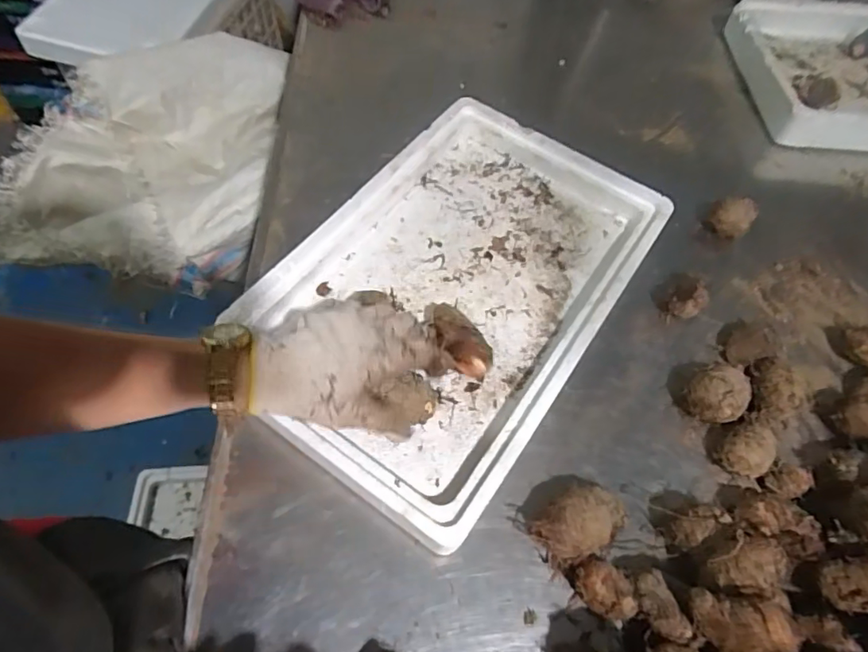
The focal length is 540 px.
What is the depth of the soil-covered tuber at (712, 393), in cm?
53.6
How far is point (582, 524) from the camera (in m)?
0.440
